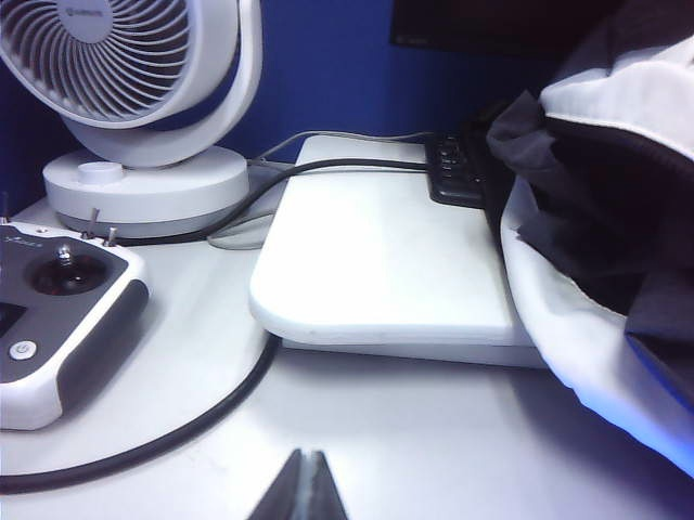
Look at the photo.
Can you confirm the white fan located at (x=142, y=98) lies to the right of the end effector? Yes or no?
no

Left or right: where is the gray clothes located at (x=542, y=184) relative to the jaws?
right

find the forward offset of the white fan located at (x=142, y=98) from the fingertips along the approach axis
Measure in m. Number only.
0.393

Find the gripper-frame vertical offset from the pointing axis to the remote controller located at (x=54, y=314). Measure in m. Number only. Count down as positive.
0.090

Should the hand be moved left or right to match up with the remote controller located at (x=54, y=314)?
left

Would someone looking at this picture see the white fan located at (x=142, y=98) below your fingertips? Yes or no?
no

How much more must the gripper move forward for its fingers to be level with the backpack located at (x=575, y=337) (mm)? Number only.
147

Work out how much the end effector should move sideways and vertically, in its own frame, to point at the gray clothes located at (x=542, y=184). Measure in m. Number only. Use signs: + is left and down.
[-0.124, 0.029]

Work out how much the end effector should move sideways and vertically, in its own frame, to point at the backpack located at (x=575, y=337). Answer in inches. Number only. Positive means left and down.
[-4.9, 3.3]

